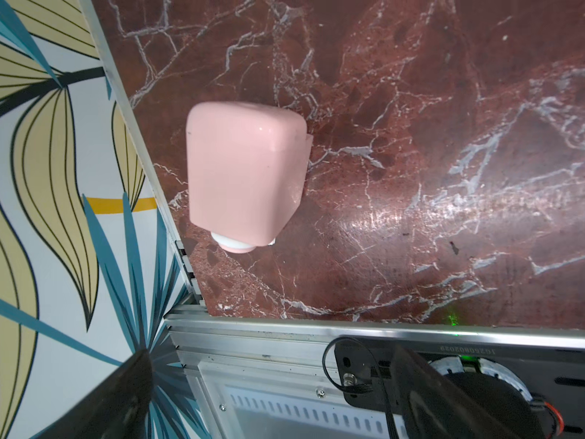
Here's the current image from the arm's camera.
Guess how far the spot at (463, 217) is from the lens. Answer: 171 millimeters.
What's the range from the camera to the spot at (493, 371)? Answer: 190 millimeters.
What is the true 3D distance from the spot at (142, 295) to the spot at (463, 217)? Answer: 322 millimeters.
